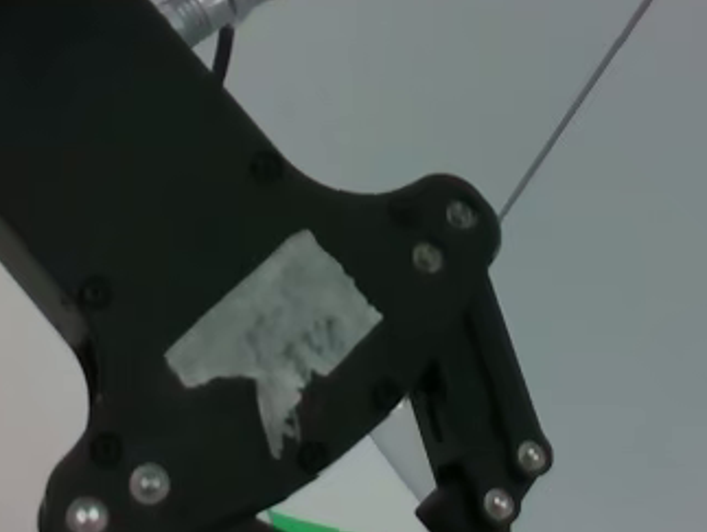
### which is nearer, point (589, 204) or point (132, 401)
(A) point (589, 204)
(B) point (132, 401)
(B)

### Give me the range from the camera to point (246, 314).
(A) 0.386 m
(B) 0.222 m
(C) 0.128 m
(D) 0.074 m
(C)

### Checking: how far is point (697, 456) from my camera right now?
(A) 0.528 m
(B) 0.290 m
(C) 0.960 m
(A)

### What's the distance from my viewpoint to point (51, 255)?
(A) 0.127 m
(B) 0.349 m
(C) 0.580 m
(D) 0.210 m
(A)

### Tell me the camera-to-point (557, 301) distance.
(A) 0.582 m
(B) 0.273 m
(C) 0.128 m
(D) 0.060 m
(A)

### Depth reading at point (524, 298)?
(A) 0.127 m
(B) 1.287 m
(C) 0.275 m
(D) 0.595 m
(D)

